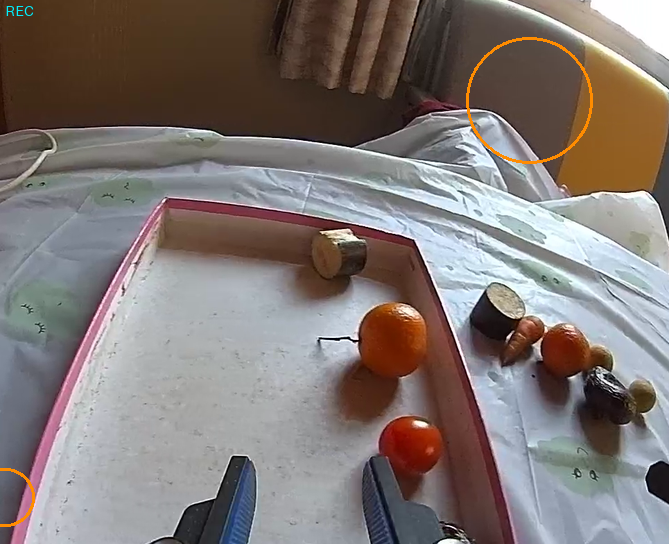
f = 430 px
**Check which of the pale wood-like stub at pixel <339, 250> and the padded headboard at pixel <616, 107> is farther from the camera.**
the padded headboard

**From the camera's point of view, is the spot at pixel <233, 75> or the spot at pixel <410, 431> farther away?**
the spot at pixel <233, 75>

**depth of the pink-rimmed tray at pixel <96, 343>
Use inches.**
around 7.0 in

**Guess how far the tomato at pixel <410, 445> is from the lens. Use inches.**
around 6.8 in

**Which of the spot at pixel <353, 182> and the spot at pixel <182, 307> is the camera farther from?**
the spot at pixel <353, 182>

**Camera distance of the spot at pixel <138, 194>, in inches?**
around 13.2 in

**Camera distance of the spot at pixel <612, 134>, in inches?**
around 39.5 in

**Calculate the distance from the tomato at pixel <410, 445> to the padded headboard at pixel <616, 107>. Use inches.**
around 49.5 in

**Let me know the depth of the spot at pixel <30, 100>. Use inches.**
around 46.8 in

